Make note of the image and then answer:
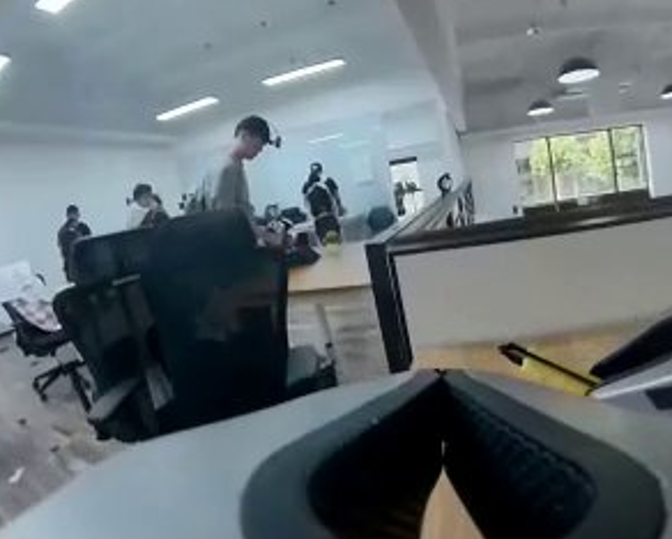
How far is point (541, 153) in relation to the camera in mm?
5580

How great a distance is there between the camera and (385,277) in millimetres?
962

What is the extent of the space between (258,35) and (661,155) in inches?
318.98

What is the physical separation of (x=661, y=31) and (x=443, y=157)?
5044mm

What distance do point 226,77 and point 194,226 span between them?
19.097ft

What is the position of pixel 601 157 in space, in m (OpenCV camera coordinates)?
(5.105, -2.118, 5.190)

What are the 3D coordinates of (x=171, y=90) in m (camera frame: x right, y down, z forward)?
(-3.142, -3.040, 5.899)

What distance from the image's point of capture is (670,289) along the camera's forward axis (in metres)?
0.58

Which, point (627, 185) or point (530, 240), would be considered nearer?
point (530, 240)

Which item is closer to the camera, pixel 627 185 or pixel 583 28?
pixel 583 28

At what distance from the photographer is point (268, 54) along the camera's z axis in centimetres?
525.0

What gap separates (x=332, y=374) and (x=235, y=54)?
541.9 centimetres

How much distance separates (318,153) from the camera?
19.188ft

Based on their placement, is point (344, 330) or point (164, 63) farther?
point (164, 63)

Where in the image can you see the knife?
[551, 365]

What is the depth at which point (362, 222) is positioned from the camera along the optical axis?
5.67 metres

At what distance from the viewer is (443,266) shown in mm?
782

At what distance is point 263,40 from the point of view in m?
4.83
